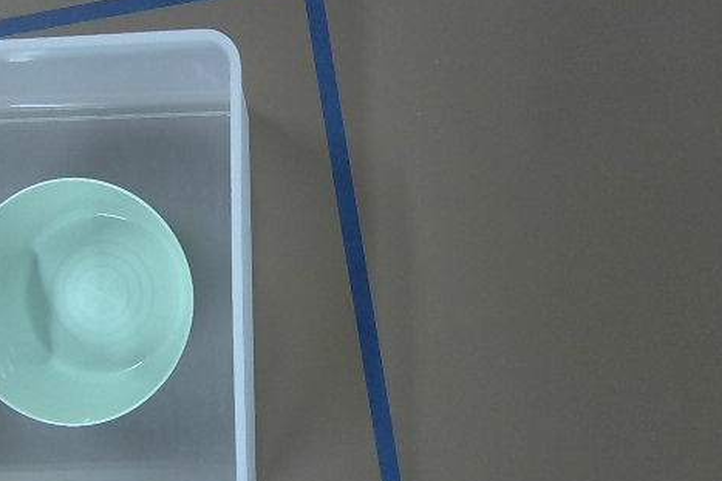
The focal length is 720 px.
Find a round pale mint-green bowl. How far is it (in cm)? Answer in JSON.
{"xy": [73, 272], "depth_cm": 39.5}
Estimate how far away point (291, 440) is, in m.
0.38
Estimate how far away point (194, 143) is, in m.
0.39
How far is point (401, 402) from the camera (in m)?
0.38
